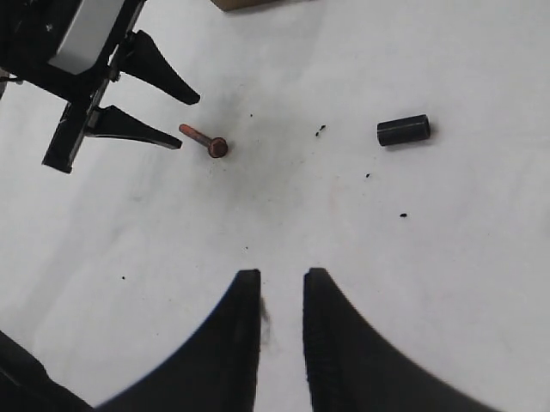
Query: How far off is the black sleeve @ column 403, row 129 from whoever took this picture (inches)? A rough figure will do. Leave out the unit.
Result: 12
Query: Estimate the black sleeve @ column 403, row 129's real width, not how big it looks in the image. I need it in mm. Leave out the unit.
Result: 18
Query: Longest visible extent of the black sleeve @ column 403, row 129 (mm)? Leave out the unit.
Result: 37
